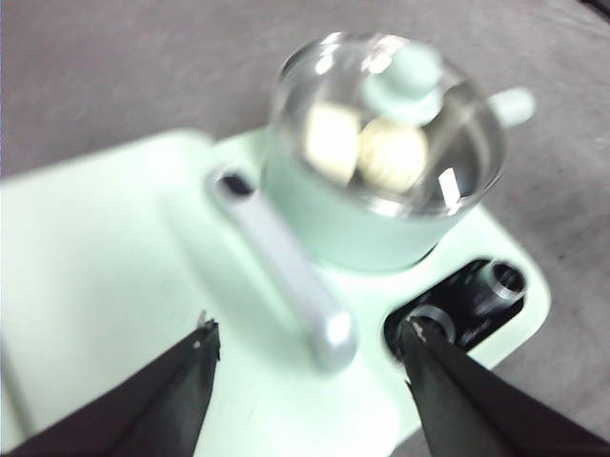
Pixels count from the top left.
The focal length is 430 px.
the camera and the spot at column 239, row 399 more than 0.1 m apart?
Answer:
yes
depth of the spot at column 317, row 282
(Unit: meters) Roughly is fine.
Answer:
0.23 m
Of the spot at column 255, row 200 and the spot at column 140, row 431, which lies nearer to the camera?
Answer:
the spot at column 140, row 431
